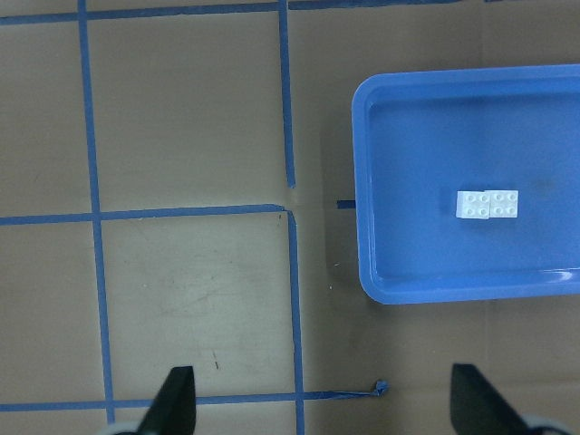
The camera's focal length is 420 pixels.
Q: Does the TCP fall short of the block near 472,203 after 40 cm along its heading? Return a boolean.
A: false
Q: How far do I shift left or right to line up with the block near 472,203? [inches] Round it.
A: 8 in right
